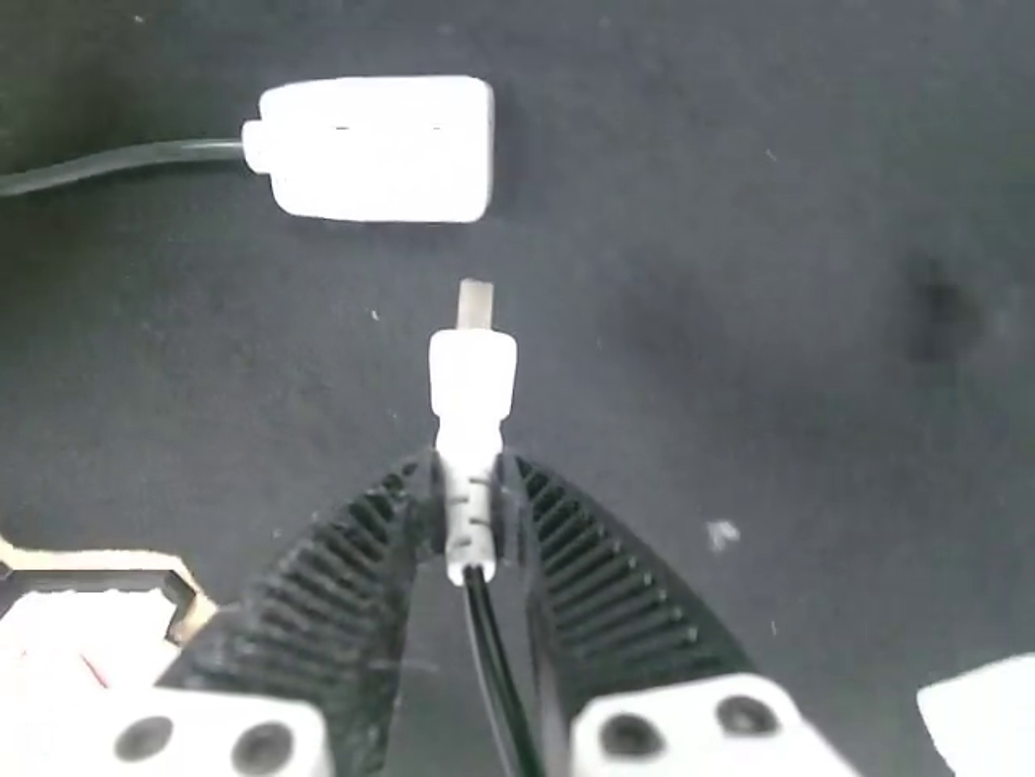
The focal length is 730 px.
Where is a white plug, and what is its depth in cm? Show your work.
Pixel: (350, 149)
Edge pixels: (245, 148), (492, 148)
Size in the image = 492 - 245 = 247 px
Physical size: about 5.8 cm
Depth = focal length * physical size / size in the image = 730 * 5.8 / 247 = 17.1 cm
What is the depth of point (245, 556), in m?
0.246
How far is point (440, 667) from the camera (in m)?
0.265
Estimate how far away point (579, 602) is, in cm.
9.5
